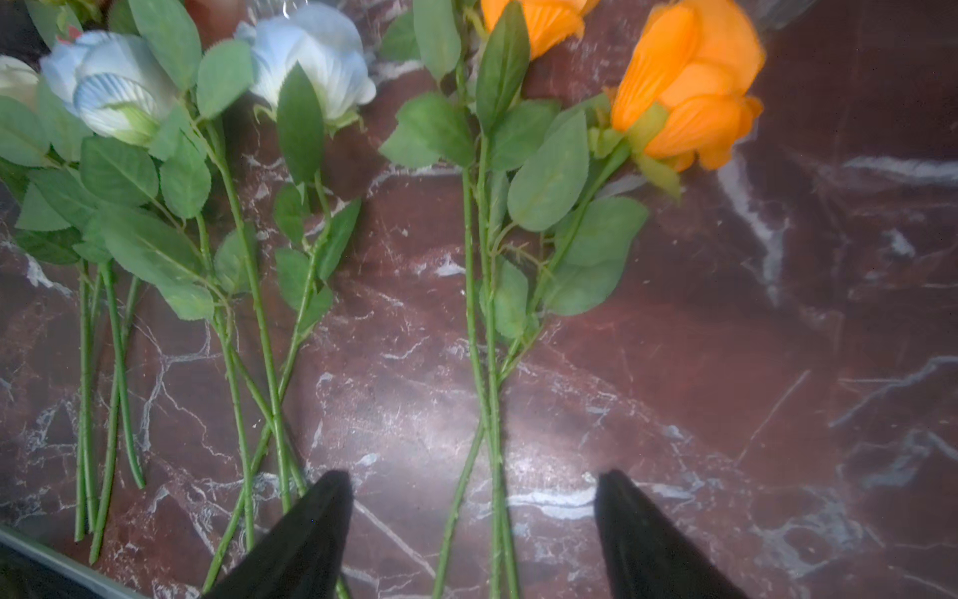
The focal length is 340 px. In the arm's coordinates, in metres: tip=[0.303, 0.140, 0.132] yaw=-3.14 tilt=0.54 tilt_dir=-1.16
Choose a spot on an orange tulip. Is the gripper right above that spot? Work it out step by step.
Orange tulip: pixel (696, 63)
Going straight down, the gripper lands at: (517, 385)
Offset right in the image ≈ 0.084 m
Offset up in the image ≈ 0.147 m
Image right, in the arm's axes = (cos(yaw), sin(yaw)) = (cos(-3.14), sin(-3.14)) = (-1.000, -0.002)
Image up, in the arm's axes = (-sin(yaw), cos(yaw)) = (0.002, -1.000)
Move = offset right * image right + offset up * image up = 0.084 * (-1.000, -0.002) + 0.147 * (0.002, -1.000) = (-0.084, -0.147) m
Goal = tip + move = (0.303, 0.140) + (-0.084, -0.147) = (0.219, -0.007) m
Length of the move = sqrt((-0.084)^2 + (-0.147)^2) = 0.169 m
Lined up (within 0.02 m)? 0.169 >= 0.02, so no
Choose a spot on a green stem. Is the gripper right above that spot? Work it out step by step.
Green stem: pixel (105, 491)
Going straight down, the gripper lands at: (517, 385)
Offset right in the image ≈ -0.377 m
Offset up in the image ≈ -0.115 m
Image right, in the arm's axes = (cos(yaw), sin(yaw)) = (cos(-3.14), sin(-3.14)) = (-1.000, -0.002)
Image up, in the arm's axes = (-sin(yaw), cos(yaw)) = (0.002, -1.000)
Move = offset right * image right + offset up * image up = -0.377 * (-1.000, -0.002) + (-0.115) * (0.002, -1.000) = (0.377, 0.116) m
Goal = tip + move = (0.303, 0.140) + (0.377, 0.116) = (0.680, 0.256) m
Length of the move = sqrt(0.377^2 + 0.116^2) = 0.394 m
Lined up (within 0.02 m)? 0.394 >= 0.02, so no
